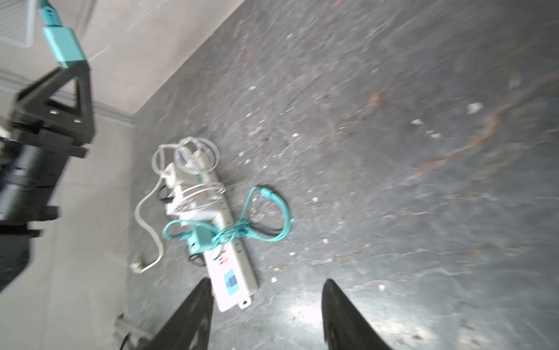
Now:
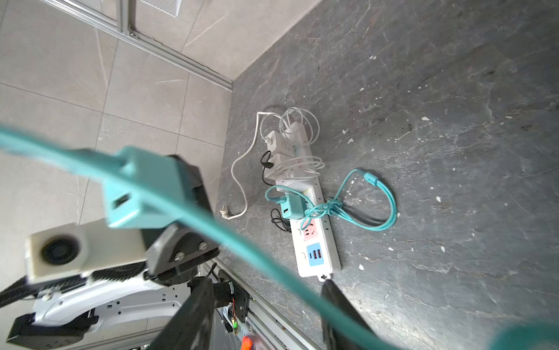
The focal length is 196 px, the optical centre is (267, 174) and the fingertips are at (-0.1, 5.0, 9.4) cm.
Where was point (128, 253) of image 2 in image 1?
out of view
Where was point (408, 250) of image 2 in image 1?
[304, 250]
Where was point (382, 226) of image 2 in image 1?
[281, 235]
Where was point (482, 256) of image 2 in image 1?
[349, 239]
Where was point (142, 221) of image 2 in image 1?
out of view
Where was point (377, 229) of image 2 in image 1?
[278, 238]
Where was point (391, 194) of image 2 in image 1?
[283, 204]
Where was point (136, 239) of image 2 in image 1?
out of view
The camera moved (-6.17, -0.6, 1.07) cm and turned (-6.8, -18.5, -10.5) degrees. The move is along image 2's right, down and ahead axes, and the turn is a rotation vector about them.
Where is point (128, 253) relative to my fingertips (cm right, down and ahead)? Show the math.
In image 1: out of view, so can't triangulate
Depth ~ 18.5 cm
Right of the camera ~ -13.1 cm
Down from the camera ~ 7.0 cm
From the fingertips = (right, down, depth) - fingertips = (-13.1, 7.0, 18.5) - (-0.1, 5.0, 9.4) = (-13.0, 2.0, 9.1) cm
Between the fingers? no
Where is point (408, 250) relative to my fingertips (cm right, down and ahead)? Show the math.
In image 1: (304, 250)
Lens distortion: small
Corrected for the turn = (304, 250) rotated by (6.8, 18.5, 10.5) degrees = (359, 243)
Shift in x = 359 - 408 = -49 px
Pixels from centre = 359 - 267 = 92 px
Depth = (focal length * move right - pixels from centre * move ahead) / shift = (196 * (-6.17) - 92 * 1.07) / (-49) = (-1209.32 - 98.44) / (-49) = -1307.76 / (-49) = 26.7 cm
Right of the camera ~ 19.3 cm
Down from the camera ~ 9.7 cm
From the fingertips = (right, down, depth) - fingertips = (19.3, 9.7, 26.7) - (-0.1, 5.0, 9.4) = (19.4, 4.7, 17.3) cm
Between the fingers? no
